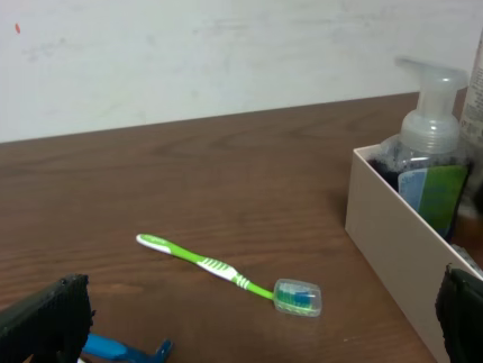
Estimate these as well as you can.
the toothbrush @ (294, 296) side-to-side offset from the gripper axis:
Right by 0.030 m.
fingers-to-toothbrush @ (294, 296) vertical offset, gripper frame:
Down by 0.141 m.
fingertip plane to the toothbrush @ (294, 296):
0.132 m.
